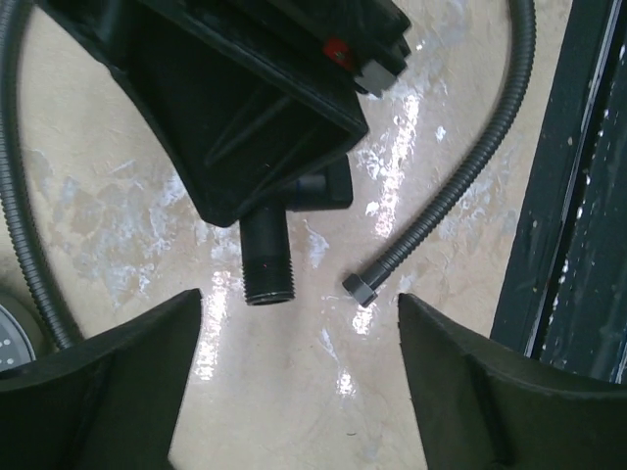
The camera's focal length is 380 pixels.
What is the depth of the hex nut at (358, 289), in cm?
24.2
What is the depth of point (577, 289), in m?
0.279
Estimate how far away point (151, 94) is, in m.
0.099
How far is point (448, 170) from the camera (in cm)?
26.6
